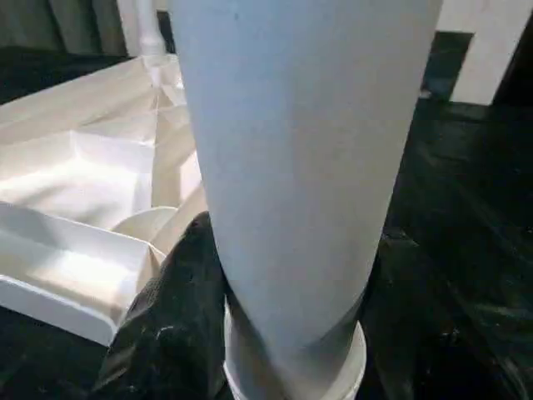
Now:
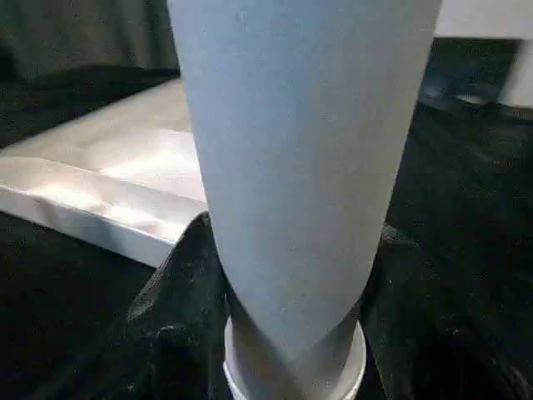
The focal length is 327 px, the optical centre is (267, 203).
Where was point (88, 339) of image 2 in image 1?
out of view
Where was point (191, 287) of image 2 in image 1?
on the gripper
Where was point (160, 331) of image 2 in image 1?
on the gripper
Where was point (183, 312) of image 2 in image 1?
on the gripper
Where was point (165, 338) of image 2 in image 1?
on the gripper
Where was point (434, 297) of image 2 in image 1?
on the gripper
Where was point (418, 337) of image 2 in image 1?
on the gripper
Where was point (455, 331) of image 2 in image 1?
on the gripper
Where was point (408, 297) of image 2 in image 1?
on the gripper
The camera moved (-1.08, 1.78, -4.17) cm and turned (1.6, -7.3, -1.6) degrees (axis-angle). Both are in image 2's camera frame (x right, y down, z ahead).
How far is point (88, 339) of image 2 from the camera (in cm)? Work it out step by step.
In image 1: out of view, so can't triangulate
Depth ≈ 20.6 cm
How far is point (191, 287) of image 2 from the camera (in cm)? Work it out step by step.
In image 1: it moves with the camera, so can't triangulate
Depth ≈ 6.4 cm
